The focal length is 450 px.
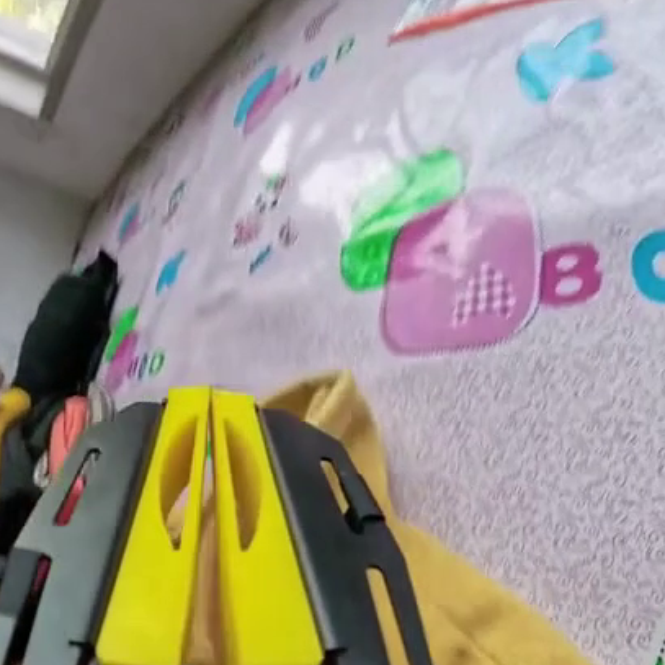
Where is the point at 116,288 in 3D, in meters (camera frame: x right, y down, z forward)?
(-0.549, -0.125, 1.090)

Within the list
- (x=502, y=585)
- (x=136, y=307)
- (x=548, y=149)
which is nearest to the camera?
(x=502, y=585)

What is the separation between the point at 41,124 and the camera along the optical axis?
5.217 ft

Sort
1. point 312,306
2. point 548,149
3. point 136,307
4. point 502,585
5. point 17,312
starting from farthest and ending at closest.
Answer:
1. point 17,312
2. point 136,307
3. point 312,306
4. point 548,149
5. point 502,585

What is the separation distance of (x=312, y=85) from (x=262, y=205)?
22.0cm

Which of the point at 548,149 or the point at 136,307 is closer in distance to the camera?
the point at 548,149

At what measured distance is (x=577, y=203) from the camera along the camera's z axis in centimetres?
28.9

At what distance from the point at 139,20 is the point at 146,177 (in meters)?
0.53

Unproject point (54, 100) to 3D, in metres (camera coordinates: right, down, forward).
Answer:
(-1.029, -0.971, 1.472)

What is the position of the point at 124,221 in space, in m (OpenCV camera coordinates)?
(-0.664, -0.384, 1.384)

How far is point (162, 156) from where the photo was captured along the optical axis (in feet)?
4.38

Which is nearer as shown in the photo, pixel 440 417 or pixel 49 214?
pixel 440 417

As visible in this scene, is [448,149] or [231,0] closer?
[448,149]

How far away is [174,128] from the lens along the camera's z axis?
138.5 centimetres

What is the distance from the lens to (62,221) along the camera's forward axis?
6.699ft

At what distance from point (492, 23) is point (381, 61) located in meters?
0.17

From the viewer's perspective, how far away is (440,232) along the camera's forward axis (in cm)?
37.1

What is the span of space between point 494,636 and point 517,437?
0.11 m

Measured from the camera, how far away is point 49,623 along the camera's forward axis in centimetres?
4.8

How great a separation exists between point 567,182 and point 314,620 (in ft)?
1.07

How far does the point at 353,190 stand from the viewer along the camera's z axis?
48.2 cm

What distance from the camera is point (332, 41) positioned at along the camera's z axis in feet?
2.24

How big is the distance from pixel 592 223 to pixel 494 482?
171 millimetres
